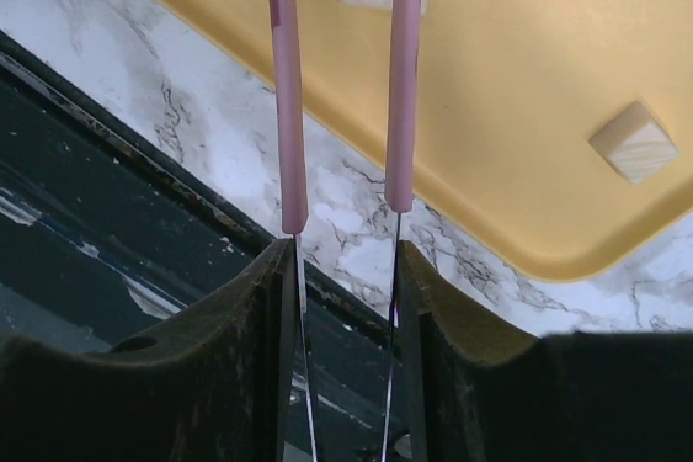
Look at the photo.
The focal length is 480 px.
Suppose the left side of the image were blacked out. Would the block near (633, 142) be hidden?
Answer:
no
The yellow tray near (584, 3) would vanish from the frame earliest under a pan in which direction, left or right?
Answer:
left
